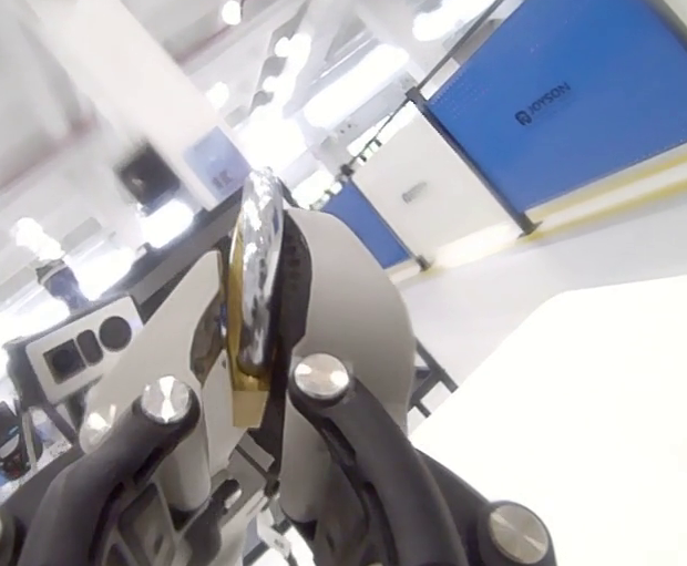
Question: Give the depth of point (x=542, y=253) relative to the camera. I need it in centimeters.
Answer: 304.2 cm.

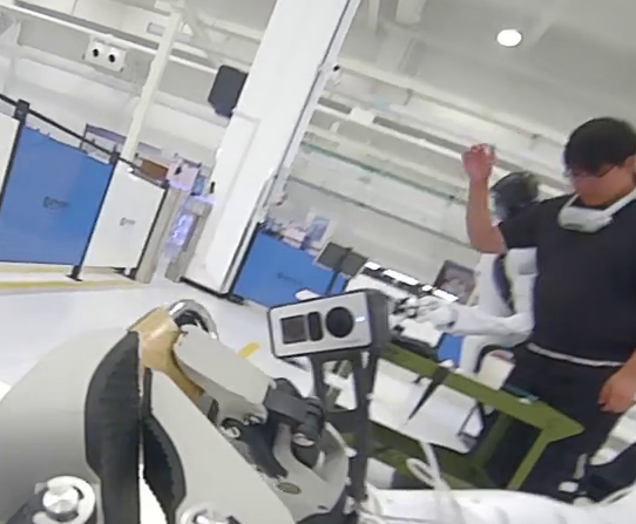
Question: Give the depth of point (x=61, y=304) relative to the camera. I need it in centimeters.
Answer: 358.4 cm.

